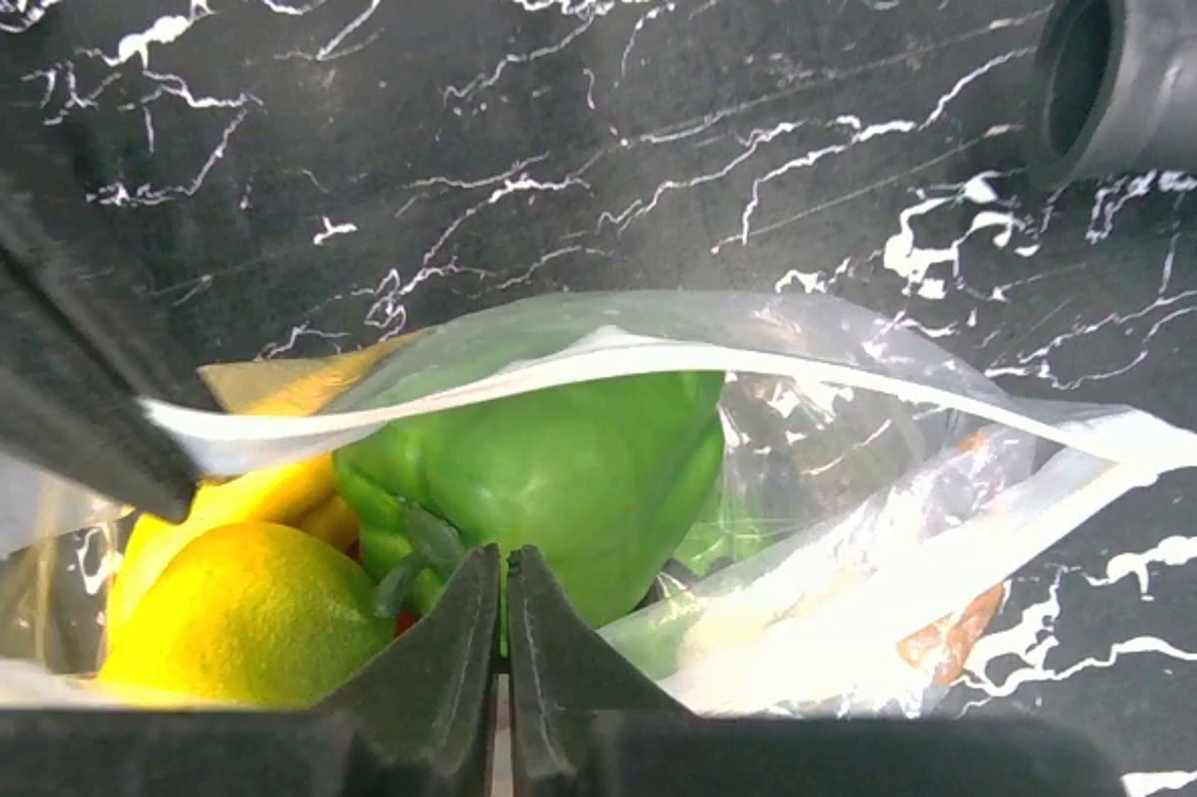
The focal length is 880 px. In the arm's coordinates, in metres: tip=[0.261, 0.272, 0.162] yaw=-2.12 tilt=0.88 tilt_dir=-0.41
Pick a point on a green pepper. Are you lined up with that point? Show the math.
Green pepper: pixel (566, 469)
Where the gripper would land if lowered straight down: (577, 503)
Offset right in the image ~ 0.009 m
Offset up in the image ~ 0.015 m
Image right, in the arm's axes = (cos(yaw), sin(yaw)) = (cos(-2.12), sin(-2.12)) = (-0.522, -0.853)
Image up, in the arm's axes = (-sin(yaw), cos(yaw)) = (0.853, -0.522)
Move = offset right * image right + offset up * image up = 0.009 * (-0.522, -0.853) + 0.015 * (0.853, -0.522) = (0.008, -0.016) m
Goal = tip + move = (0.261, 0.272) + (0.008, -0.016) = (0.269, 0.256) m
Length of the move = sqrt(0.008**2 + (-0.016)**2) = 0.018 m
Lined up (within 0.02 m)? 0.018 < 0.02, so yes
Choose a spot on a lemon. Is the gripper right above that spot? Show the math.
Lemon: pixel (251, 630)
Where the gripper would land if lowered straight down: (577, 503)
Offset right in the image ~ -0.049 m
Offset up in the image ~ -0.014 m
Image right, in the arm's axes = (cos(yaw), sin(yaw)) = (cos(-2.12), sin(-2.12)) = (-0.522, -0.853)
Image up, in the arm's axes = (-sin(yaw), cos(yaw)) = (0.853, -0.522)
Move = offset right * image right + offset up * image up = -0.049 * (-0.522, -0.853) + (-0.014) * (0.853, -0.522) = (0.014, 0.049) m
Goal = tip + move = (0.261, 0.272) + (0.014, 0.049) = (0.275, 0.321) m
Length of the move = sqrt(0.014**2 + 0.049**2) = 0.051 m
Lined up (within 0.02 m)? 0.051 >= 0.02, so no
